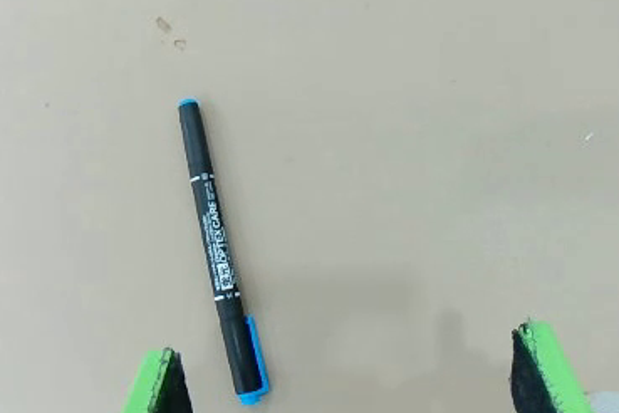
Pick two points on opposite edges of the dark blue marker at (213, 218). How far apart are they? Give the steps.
Actual size ≈ 13.2 cm
Opposite edges: (186, 99), (255, 402)
Apparent size = √((255 − 186)² + (402 − 99)²) = 311 px
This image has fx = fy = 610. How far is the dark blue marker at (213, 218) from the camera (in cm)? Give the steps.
Depth = focal length × actual size ÷ apparent size = 610 × 13.2 ÷ 311 = 25.9 cm
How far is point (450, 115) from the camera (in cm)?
24.7
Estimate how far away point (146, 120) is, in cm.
27.0
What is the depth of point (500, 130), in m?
0.243
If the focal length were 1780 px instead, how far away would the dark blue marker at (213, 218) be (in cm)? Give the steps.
Depth = focal length × actual size ÷ apparent size = 1780 × 13.2 ÷ 311 = 75.5 cm
